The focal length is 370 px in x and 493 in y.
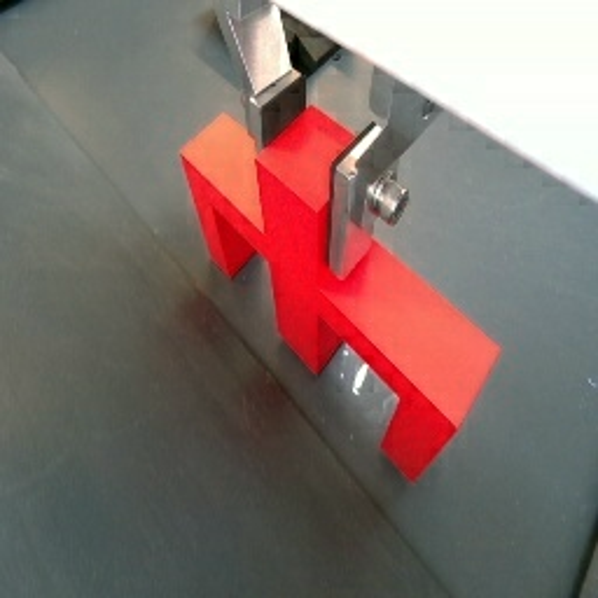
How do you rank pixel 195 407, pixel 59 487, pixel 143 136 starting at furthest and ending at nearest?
pixel 143 136 → pixel 195 407 → pixel 59 487

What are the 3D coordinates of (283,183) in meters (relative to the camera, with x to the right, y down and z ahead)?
(-0.003, -0.029, 0.122)

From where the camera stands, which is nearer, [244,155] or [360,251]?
[360,251]

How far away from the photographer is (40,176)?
0.21m

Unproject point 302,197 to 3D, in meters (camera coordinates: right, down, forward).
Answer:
(0.003, -0.025, 0.118)

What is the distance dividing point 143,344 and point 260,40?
10.9cm

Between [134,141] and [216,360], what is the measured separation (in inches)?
6.93

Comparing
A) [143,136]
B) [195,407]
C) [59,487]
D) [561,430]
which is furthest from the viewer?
[143,136]

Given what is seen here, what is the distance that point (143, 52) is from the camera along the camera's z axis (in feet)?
1.07

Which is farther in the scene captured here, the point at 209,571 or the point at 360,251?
the point at 360,251

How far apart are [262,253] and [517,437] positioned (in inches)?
6.14

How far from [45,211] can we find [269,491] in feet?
0.53

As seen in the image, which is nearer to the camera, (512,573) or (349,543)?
(349,543)

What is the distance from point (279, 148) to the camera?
0.420 feet

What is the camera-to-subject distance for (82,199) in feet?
0.72

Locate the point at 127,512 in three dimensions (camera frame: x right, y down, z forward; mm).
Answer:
(-50, 48, 109)

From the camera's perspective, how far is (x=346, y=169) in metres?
0.10

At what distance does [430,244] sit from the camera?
0.24 meters

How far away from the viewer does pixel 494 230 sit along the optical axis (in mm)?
248

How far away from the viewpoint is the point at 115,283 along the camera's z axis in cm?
18.5

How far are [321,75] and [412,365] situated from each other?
0.25 meters

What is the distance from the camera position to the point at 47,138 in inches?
9.83

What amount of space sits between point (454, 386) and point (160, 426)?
4.23 inches
